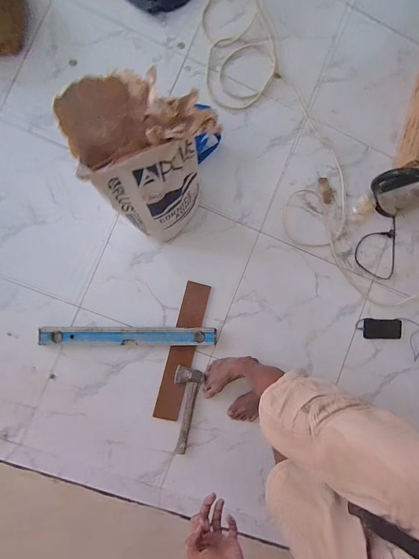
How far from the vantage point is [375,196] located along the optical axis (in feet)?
3.622

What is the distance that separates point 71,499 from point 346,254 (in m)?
1.215

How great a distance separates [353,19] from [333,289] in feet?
3.489

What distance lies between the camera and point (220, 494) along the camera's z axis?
1.010m

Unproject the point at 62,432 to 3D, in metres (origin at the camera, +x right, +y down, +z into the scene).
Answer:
(-0.494, 0.513, 0.968)

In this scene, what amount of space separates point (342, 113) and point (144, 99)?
944 mm

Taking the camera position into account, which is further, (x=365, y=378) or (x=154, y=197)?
(x=365, y=378)

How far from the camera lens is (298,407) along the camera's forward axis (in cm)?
55.8

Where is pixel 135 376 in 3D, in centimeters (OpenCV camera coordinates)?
(-25.7, 33.6, 100.2)

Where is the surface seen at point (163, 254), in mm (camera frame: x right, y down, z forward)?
(-165, -87, 1026)

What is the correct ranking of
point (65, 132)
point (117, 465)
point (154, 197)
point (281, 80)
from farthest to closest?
point (281, 80) > point (117, 465) > point (154, 197) > point (65, 132)

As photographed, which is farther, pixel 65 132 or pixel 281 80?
pixel 281 80

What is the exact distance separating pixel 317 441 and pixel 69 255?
906mm

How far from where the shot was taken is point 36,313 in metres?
0.980

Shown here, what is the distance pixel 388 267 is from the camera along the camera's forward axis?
1130 millimetres

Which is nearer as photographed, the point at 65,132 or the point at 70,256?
the point at 65,132

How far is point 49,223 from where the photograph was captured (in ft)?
3.210

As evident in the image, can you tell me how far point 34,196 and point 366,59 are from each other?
1.346 m

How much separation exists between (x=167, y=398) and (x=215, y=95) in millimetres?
1104

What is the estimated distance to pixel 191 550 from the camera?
1.554ft

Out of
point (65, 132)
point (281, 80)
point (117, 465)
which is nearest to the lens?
point (65, 132)

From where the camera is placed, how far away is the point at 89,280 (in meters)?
1.000

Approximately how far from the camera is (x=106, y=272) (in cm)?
100.6
